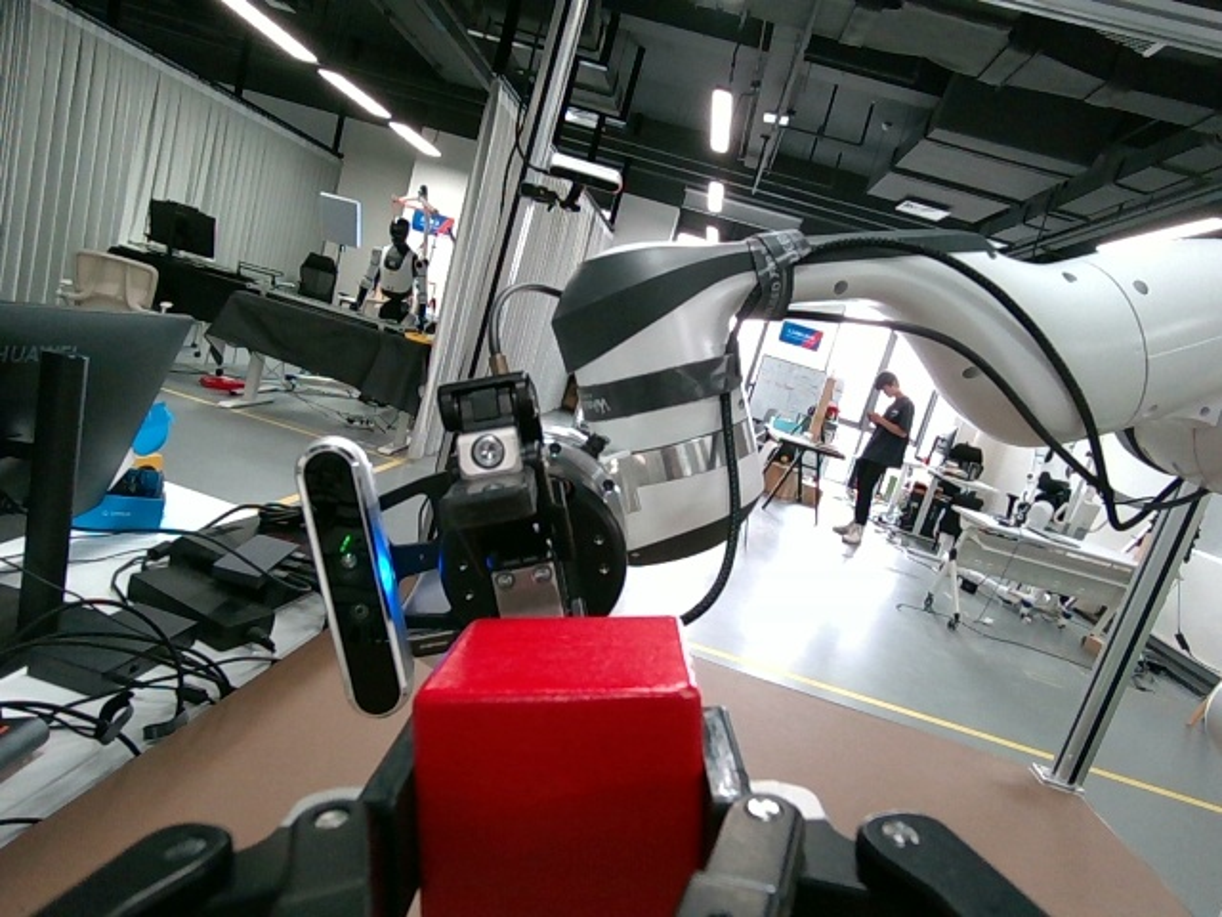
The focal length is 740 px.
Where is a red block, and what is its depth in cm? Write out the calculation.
Location: (558, 765)
Edge pixels: (415, 767), (703, 767)
Apparent span = 703 - 415 = 288 px
Actual span ~ 5.0 cm
Distance = focal length * actual span / apparent span = 740 * 5.0 / 288 = 12.8 cm
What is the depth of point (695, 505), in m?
0.413
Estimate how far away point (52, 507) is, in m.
0.812
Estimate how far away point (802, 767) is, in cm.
107.0
